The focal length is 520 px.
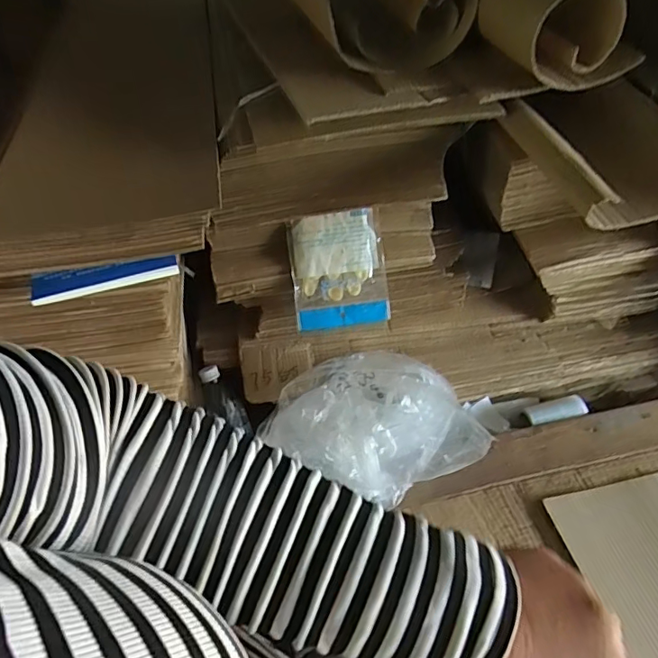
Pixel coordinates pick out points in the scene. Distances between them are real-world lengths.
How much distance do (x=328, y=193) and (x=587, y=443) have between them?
56.6 cm

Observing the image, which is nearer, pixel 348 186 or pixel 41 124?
pixel 348 186

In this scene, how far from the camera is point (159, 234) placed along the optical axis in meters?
0.59

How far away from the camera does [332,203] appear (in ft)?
2.43

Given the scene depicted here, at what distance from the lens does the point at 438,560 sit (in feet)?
0.81

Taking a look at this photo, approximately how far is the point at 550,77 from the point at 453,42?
0.14 m

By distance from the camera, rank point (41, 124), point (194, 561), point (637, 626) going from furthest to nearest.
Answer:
point (41, 124), point (637, 626), point (194, 561)

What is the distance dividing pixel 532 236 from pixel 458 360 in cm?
23.4

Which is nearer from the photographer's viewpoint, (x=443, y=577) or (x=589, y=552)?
(x=443, y=577)

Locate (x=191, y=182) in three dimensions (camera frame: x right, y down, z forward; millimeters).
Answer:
(-234, -249, 880)

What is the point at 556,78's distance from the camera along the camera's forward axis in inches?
25.35

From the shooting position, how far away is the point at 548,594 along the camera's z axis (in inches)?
9.95

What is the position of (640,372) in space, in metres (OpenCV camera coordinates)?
(0.574, 0.081, 0.953)

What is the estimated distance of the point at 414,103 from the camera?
2.195ft

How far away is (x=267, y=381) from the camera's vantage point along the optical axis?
83.9cm

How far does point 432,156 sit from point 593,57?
22.4 centimetres

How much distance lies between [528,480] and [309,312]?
1.377 ft

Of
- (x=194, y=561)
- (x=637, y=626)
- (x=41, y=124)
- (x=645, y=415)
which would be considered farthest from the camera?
(x=41, y=124)

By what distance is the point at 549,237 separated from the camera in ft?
2.69

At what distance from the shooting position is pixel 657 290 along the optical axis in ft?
2.79

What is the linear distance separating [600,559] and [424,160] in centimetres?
60.7

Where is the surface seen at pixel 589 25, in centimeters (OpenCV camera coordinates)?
(30.0, -35.0, 59.7)

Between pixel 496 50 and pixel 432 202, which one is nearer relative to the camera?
pixel 496 50
